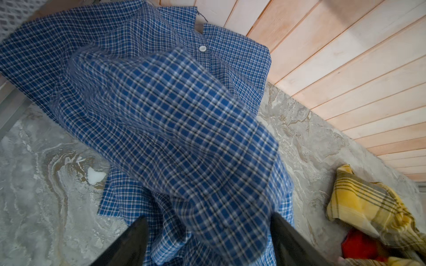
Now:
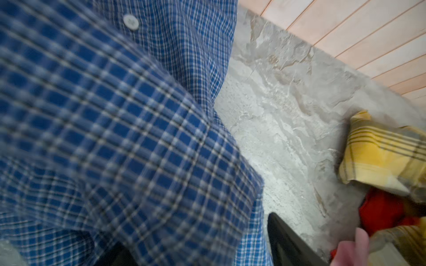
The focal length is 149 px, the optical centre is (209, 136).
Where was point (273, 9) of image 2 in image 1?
[284, 83]
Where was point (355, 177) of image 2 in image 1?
[338, 216]
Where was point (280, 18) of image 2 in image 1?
[288, 88]
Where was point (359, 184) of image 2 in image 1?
[341, 222]
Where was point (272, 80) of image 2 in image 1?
[281, 132]
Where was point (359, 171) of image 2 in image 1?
[342, 212]
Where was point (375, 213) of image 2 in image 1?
[354, 249]
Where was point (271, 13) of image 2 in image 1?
[283, 85]
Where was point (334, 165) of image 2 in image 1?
[323, 204]
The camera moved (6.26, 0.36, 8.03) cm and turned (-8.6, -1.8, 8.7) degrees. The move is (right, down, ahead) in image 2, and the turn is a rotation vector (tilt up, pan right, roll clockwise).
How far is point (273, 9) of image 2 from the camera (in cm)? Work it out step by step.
Match in image 1: (284, 83)
Lens distortion: small, but non-square pixels can throw off triangulation
Estimated depth ≈ 27.2 cm
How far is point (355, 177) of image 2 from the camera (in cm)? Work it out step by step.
Match in image 1: (338, 216)
Lens distortion: small, but non-square pixels can throw off triangulation
Estimated depth ≈ 23.8 cm
